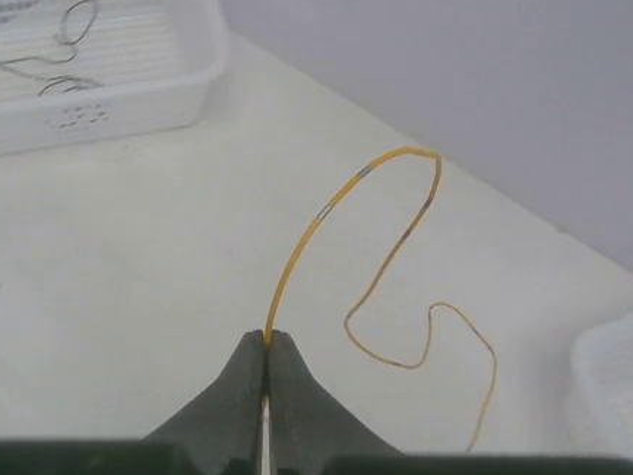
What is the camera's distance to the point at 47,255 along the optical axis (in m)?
0.562

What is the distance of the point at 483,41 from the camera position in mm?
571

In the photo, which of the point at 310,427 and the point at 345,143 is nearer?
the point at 310,427

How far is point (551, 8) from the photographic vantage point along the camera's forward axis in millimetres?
513

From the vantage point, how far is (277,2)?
2.250 ft

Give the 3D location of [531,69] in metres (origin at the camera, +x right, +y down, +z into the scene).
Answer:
(0.200, -0.156, 0.561)

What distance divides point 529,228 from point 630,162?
5.42 inches

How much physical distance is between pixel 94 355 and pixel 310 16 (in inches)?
17.41

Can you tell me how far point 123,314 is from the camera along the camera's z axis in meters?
0.541

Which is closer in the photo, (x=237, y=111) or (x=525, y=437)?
(x=525, y=437)

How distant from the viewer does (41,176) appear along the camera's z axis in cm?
61.0

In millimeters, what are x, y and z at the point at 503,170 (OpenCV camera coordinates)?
(208, -75, 661)

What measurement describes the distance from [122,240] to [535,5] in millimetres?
443

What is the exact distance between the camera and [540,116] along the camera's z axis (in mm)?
590

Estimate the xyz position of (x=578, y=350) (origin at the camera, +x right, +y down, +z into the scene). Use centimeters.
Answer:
(22.4, 9.6, 49.8)

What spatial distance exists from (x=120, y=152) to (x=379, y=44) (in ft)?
1.018

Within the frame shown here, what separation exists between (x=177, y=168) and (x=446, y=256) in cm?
31.6

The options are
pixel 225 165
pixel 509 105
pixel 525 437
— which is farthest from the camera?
pixel 225 165

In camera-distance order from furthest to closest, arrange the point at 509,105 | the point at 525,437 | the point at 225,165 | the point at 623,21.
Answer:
the point at 225,165 > the point at 509,105 > the point at 525,437 > the point at 623,21

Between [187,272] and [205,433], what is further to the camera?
[187,272]

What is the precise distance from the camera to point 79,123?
0.581m

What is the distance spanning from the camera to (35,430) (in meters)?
0.471

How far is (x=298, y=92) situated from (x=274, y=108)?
0.043m
